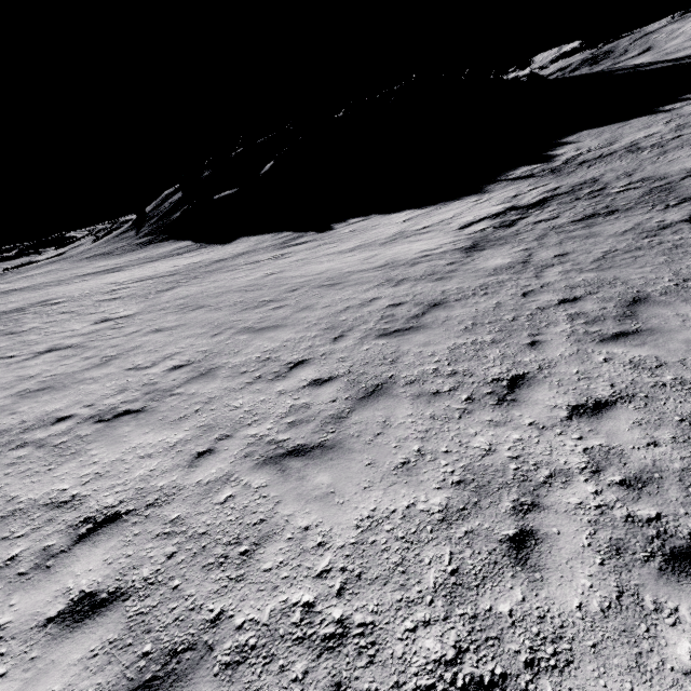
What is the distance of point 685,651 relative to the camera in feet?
7.29

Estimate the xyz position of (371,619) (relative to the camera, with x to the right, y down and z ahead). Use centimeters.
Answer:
(21, 213, 269)

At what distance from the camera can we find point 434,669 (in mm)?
2338

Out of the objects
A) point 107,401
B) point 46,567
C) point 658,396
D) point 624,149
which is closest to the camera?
point 46,567

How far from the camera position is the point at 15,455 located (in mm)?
6012

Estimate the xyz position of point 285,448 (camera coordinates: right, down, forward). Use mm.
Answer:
(-839, 1443, 4836)

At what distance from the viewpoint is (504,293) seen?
8.93 m

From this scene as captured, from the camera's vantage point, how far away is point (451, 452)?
423cm

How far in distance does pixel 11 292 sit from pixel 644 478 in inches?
1827

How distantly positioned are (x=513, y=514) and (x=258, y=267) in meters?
19.5

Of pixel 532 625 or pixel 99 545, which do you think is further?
pixel 99 545

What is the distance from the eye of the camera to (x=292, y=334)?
9.09m

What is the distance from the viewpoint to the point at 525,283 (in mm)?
9273

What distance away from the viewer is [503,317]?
24.9 feet

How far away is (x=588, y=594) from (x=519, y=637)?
658 mm

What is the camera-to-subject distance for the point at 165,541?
3.70 metres

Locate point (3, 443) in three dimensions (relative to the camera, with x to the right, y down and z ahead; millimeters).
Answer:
(-6410, 1833, 6480)

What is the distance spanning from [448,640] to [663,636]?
55.3 inches

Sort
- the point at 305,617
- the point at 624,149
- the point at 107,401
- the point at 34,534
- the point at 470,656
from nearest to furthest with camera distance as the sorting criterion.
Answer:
the point at 470,656, the point at 305,617, the point at 34,534, the point at 107,401, the point at 624,149

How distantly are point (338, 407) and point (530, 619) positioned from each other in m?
3.54

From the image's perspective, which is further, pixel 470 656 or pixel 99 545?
pixel 99 545

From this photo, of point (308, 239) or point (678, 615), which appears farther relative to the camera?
point (308, 239)

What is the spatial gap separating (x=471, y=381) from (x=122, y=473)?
541 centimetres
